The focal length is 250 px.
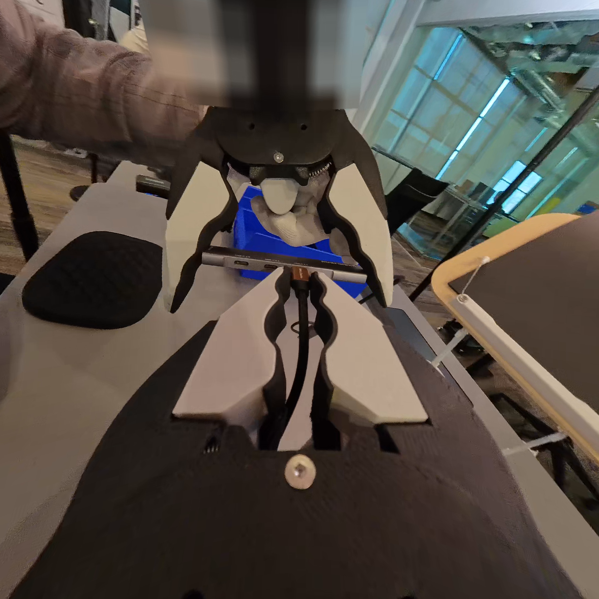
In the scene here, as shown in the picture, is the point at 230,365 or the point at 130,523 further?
the point at 230,365

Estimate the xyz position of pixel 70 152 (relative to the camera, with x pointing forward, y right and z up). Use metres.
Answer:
(1.966, -1.793, 1.151)

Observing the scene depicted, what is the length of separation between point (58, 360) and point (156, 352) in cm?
8.7

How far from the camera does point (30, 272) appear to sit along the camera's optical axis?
0.312 meters

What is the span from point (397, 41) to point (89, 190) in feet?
17.890

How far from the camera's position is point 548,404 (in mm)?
268

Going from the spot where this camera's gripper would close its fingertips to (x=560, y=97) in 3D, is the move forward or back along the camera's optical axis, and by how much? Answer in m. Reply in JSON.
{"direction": "forward", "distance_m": 3.817}

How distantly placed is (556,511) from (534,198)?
6.551m

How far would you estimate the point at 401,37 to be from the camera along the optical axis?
3837mm

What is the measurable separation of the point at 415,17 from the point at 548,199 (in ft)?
12.659

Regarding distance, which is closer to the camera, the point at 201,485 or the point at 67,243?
the point at 201,485

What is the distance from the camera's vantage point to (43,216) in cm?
137.6

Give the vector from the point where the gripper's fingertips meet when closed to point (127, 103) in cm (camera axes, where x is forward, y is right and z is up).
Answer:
(7.6, -15.7, 16.4)

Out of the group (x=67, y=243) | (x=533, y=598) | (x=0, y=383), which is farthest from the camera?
(x=67, y=243)

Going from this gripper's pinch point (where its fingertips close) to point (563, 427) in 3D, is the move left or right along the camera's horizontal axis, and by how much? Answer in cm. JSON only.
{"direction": "right", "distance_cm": 26.9}

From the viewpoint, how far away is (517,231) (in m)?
0.383

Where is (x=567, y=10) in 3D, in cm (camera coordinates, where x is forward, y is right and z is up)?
(219.8, 234.2, 253.1)

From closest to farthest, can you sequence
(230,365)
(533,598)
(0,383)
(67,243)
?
(533,598) → (230,365) → (0,383) → (67,243)

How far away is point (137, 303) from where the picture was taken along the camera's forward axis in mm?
325

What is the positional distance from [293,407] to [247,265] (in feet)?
0.283

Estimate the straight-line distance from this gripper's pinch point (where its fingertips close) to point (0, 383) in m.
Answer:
0.292

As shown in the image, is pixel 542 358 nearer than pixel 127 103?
No

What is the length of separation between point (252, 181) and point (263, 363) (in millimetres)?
122

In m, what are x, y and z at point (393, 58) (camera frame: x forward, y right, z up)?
(3.955, 1.480, 3.798)

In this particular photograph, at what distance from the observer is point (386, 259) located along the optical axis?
6.30 inches

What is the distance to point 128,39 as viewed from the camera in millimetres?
1406

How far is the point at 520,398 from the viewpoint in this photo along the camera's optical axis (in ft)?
6.386
